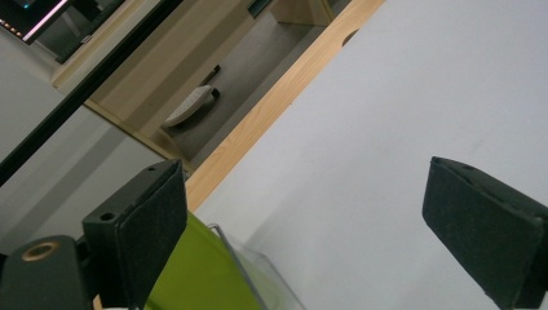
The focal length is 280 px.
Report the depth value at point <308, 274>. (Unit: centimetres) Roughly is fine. Around 24cm.
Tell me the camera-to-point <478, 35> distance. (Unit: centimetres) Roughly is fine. About 27cm.
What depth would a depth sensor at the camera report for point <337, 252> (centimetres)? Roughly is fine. Maybe 23cm.
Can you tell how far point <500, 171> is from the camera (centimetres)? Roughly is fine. Roughly 20cm.
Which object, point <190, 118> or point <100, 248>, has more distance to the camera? Point <190, 118> is further away.
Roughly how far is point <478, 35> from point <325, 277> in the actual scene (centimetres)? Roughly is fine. It comes to 27cm.
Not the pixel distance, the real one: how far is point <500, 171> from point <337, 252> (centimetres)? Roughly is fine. Around 14cm, point to point.
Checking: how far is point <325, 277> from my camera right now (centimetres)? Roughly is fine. Approximately 23cm.
